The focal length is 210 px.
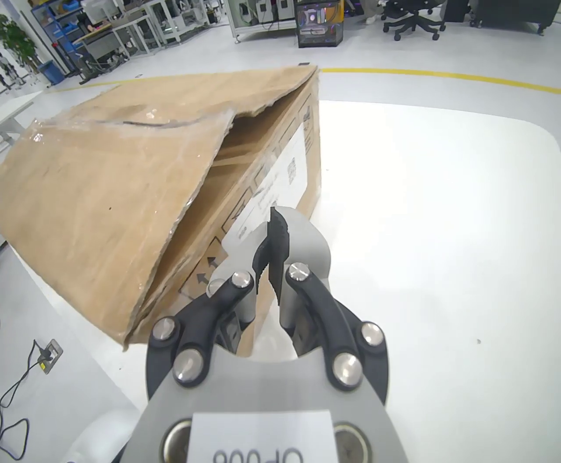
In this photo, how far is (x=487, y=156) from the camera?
284 mm

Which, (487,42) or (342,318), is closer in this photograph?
(342,318)

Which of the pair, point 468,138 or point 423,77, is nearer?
point 468,138

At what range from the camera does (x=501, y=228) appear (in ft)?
0.737

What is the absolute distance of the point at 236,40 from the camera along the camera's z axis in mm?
2892

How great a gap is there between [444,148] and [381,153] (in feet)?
0.311

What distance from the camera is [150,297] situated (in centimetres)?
9.2

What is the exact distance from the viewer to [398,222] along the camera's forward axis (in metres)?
0.259

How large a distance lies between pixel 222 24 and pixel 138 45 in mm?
1689

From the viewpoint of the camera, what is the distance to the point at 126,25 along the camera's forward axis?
336.9 cm

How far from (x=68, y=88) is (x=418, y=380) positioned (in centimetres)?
614.1

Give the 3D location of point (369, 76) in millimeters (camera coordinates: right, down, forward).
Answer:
(796, -1226, 1714)

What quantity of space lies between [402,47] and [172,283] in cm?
282.9

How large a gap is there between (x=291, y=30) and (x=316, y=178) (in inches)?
140.19

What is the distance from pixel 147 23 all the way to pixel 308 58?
3.633 metres

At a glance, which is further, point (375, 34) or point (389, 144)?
point (375, 34)

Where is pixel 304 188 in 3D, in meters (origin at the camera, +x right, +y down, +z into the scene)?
(0.032, -0.036, 0.231)

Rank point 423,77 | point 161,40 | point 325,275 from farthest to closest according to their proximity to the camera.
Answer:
point 161,40 → point 423,77 → point 325,275

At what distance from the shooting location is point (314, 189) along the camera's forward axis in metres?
0.265

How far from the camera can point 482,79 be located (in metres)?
1.438

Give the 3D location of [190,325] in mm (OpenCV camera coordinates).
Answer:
(-28, 34, 67)

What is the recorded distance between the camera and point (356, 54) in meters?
1.982

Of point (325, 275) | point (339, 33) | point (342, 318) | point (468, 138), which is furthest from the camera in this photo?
point (339, 33)
